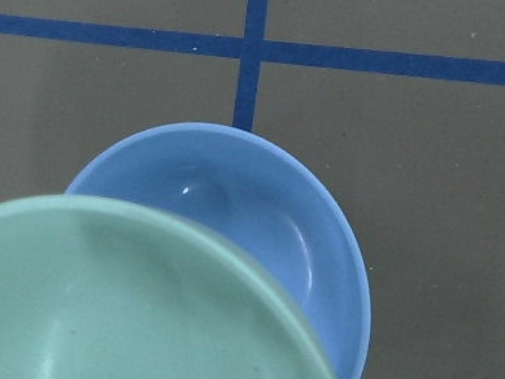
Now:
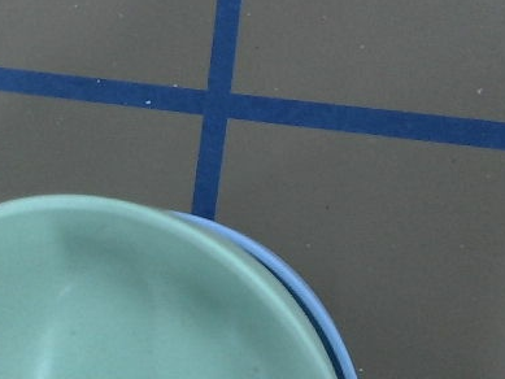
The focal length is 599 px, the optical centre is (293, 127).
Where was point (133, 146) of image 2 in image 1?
[182, 85]
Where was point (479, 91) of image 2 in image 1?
[473, 35]
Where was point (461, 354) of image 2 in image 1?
[455, 256]
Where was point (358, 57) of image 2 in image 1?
[371, 8]
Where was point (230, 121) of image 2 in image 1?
[263, 63]
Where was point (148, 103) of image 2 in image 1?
[195, 49]
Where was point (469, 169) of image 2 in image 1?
[463, 101]
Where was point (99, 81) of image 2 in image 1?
[154, 31]
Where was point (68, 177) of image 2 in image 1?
[128, 112]
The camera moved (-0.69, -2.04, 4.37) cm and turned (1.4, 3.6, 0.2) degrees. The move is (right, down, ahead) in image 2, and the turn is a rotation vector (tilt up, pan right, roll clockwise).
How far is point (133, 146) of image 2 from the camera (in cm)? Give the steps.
Same point in image 1: (182, 85)
Lens distortion: small
Corrected for the turn = (182, 85) rotated by (-1.4, -3.6, -0.2) degrees = (143, 100)
Parallax in y = 100 - 146 = -46 px
Pixels from centre = 100 - 127 = -27 px
Depth = (focal length * move down - pixels from centre * move ahead) / parallax = (599 * (-2.04) - (-27) * 4.37) / (-46) = (-1221.96 - (-117.99)) / (-46) = -1103.97 / (-46) = 24.0 cm
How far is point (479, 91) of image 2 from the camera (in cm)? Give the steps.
Same point in image 1: (473, 35)
Lens distortion: small
Corrected for the turn = (473, 35) rotated by (-1.4, -3.6, -0.2) degrees = (432, 51)
Parallax in x = 432 - 479 = -47 px
Pixels from centre = 432 - 293 = 139 px
Depth = (focal length * move right - pixels from centre * move ahead) / parallax = (599 * (-0.69) - 139 * 4.37) / (-47) = (-413.31 - 607.43) / (-47) = -1020.74 / (-47) = 21.7 cm
